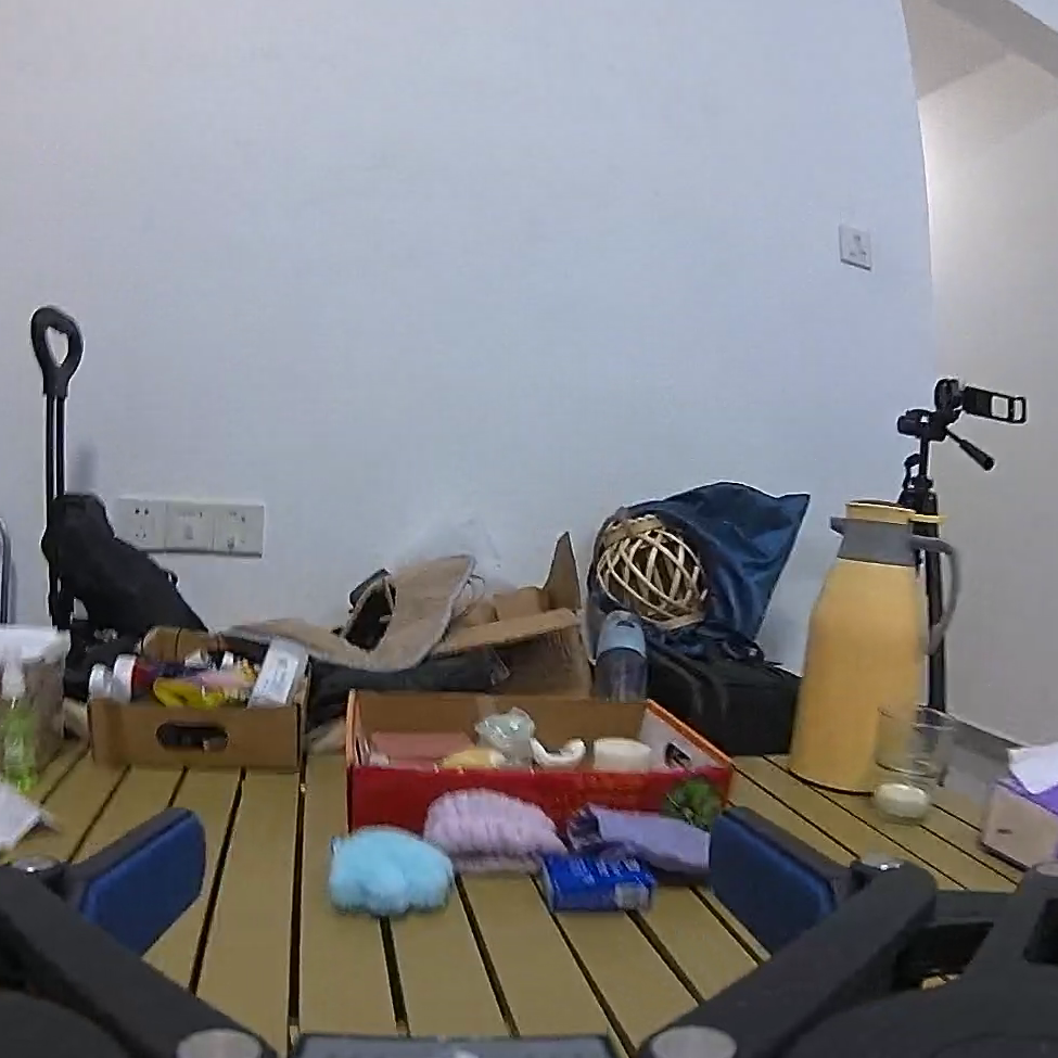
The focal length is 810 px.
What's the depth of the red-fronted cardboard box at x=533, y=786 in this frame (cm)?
around 62 cm
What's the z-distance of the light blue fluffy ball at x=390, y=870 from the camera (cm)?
around 51 cm
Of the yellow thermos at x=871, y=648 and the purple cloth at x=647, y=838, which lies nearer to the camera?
the purple cloth
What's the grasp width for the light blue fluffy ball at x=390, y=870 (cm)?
around 8 cm
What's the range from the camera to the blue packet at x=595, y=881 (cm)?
around 53 cm
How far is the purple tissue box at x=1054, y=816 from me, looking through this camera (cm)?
around 53 cm
